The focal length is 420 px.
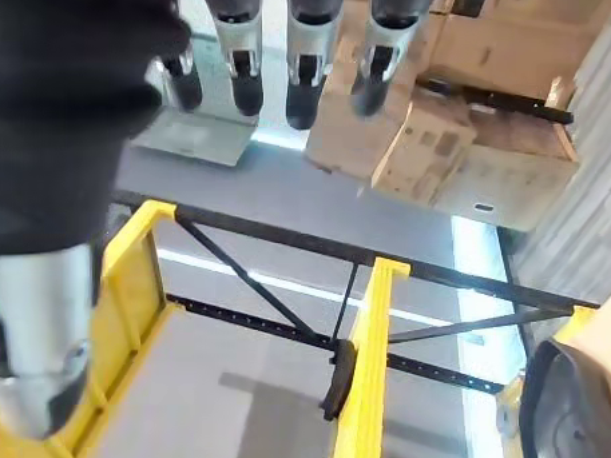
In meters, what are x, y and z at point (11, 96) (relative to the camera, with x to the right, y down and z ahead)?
(-0.052, -0.023, 0.070)

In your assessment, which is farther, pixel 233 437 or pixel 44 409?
pixel 233 437

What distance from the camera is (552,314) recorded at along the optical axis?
1019 millimetres

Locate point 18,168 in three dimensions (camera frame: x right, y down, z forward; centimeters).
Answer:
(-6.5, -1.4, 8.9)

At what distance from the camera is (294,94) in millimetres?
211

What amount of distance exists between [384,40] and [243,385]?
1.353m

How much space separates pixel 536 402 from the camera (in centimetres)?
42.7

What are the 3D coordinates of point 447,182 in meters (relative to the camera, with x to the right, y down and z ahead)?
(0.481, -0.161, 1.511)

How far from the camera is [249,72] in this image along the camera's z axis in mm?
200

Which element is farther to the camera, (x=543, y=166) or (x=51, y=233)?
(x=543, y=166)

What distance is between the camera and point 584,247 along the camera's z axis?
51.96 inches

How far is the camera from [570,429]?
0.362 metres

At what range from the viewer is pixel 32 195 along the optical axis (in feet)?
0.309

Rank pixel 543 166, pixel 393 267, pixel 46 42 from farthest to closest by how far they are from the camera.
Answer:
pixel 543 166
pixel 393 267
pixel 46 42

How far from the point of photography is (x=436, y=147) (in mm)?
1437

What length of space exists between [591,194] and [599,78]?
1.369ft

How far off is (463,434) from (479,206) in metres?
0.757

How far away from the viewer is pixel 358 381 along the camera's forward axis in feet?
2.555

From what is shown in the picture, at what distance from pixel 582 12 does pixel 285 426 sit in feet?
5.287

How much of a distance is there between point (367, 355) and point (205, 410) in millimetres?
720

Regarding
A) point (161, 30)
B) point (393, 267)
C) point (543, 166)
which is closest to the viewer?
point (161, 30)

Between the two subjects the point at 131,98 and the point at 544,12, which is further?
the point at 544,12

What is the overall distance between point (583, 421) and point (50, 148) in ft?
1.339
